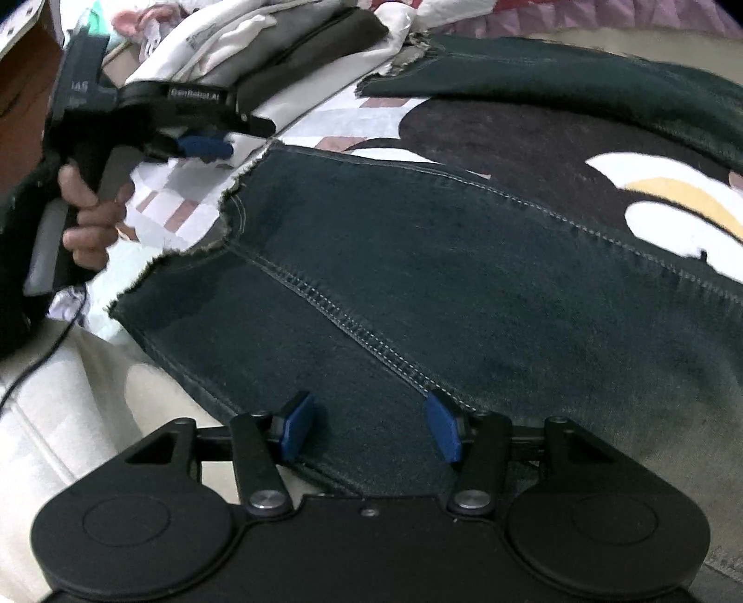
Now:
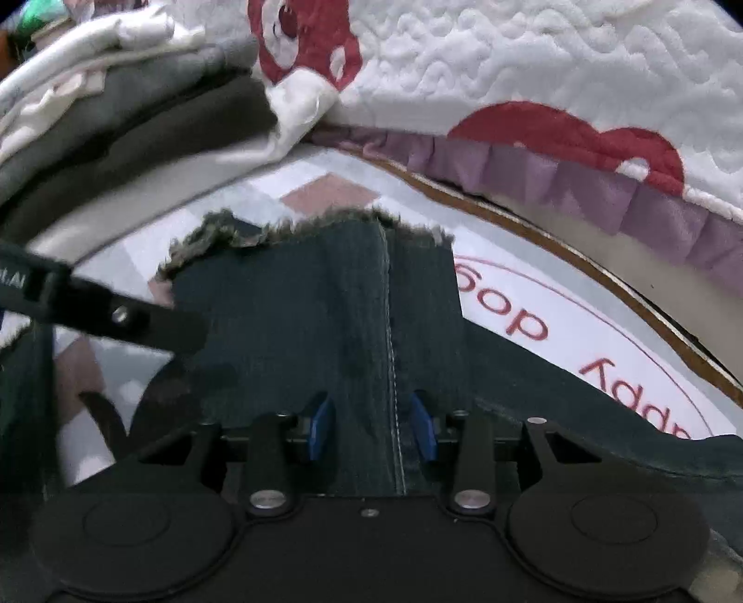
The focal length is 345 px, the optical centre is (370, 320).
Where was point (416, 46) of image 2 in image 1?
out of view
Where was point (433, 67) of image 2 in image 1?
out of view
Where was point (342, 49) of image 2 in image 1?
out of view
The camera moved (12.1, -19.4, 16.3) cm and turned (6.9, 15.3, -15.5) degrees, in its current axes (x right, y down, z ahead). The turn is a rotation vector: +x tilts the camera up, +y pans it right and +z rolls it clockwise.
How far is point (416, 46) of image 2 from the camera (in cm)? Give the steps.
Same point in image 1: out of view, so can't triangulate
Depth by eye: about 21.7 cm
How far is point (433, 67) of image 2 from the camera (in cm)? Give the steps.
Same point in image 1: out of view, so can't triangulate
Depth by eye: about 21.9 cm
